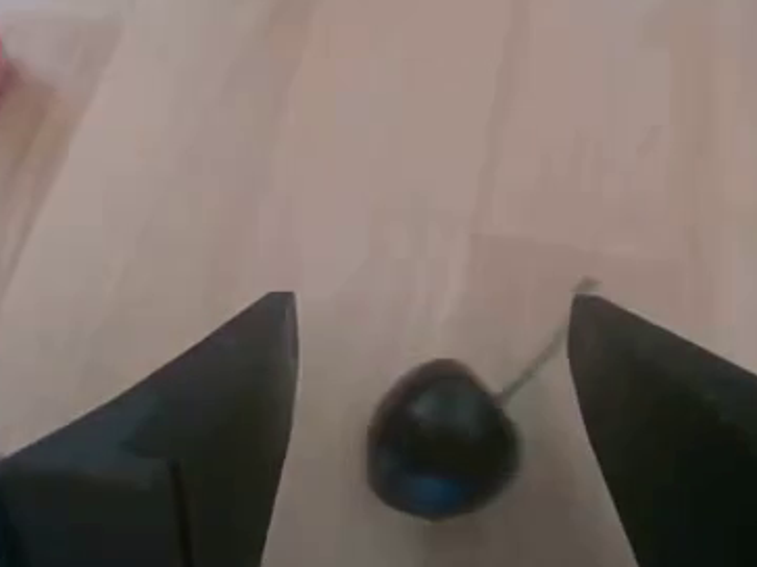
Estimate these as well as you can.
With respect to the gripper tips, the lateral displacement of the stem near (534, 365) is 0.7 inches to the right.
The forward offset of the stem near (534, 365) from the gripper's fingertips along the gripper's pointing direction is 0.4 inches.
